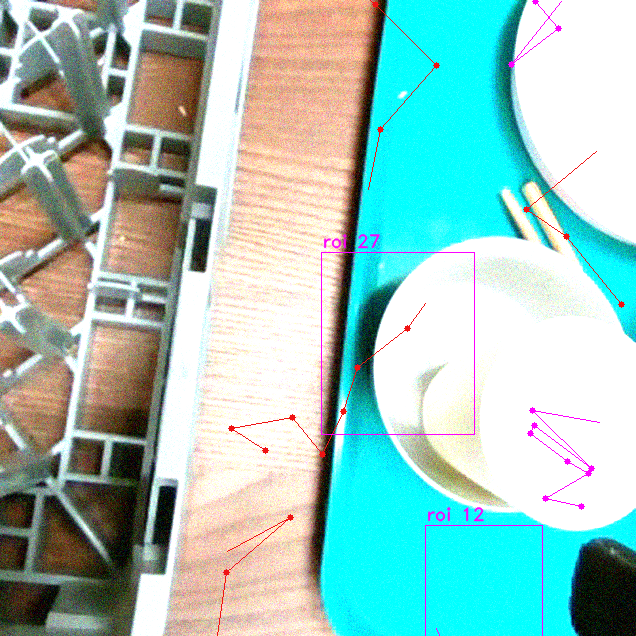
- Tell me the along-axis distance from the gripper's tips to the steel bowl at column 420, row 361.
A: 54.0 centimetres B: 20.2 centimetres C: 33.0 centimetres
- B
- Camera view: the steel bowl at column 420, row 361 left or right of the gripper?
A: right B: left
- A
